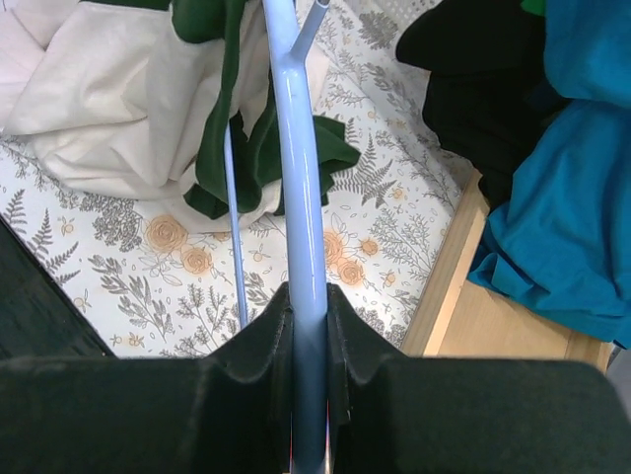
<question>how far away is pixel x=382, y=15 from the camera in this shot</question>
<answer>approx. 53.3 cm</answer>
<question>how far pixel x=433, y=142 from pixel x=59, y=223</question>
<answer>approx. 44.7 cm</answer>
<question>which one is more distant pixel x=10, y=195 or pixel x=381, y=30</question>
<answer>pixel x=381, y=30</answer>
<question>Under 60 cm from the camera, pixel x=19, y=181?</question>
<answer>yep</answer>
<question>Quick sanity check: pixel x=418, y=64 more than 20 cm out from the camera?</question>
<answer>yep</answer>
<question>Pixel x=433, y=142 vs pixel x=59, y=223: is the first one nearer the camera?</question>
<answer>nope</answer>
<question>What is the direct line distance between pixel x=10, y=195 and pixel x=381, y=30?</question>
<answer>approx. 48.2 cm</answer>
